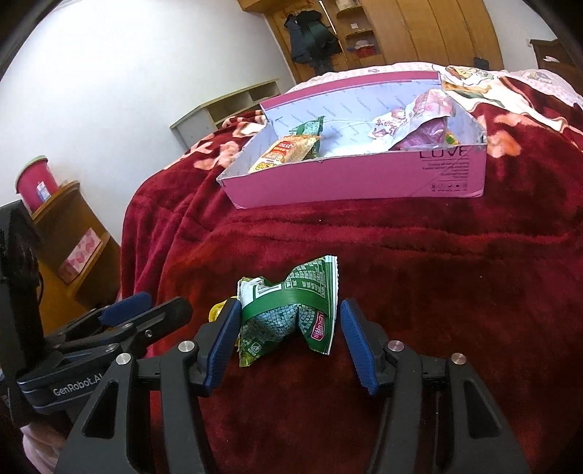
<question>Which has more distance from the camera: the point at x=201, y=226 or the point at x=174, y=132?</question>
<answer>the point at x=174, y=132</answer>
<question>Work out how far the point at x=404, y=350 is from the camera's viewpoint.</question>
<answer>It's roughly 2.7 in from the lens.</answer>
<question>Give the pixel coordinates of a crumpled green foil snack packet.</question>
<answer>x=292, y=309</answer>
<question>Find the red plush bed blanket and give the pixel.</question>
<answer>x=437, y=277</answer>
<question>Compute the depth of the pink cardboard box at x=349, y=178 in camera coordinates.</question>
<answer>I'd estimate 7.1 in.</answer>
